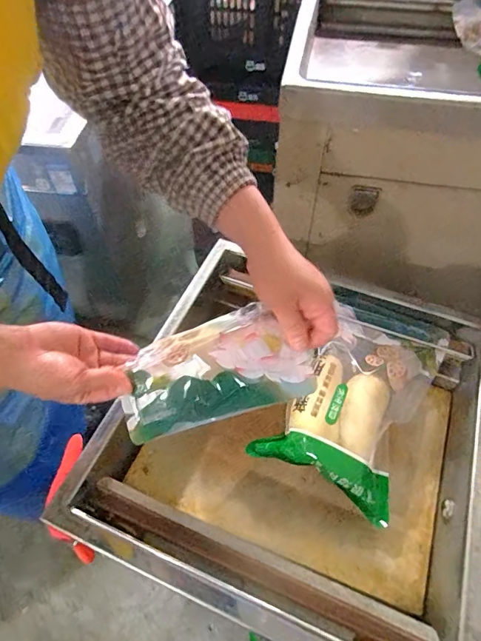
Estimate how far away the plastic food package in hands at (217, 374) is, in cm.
41.1
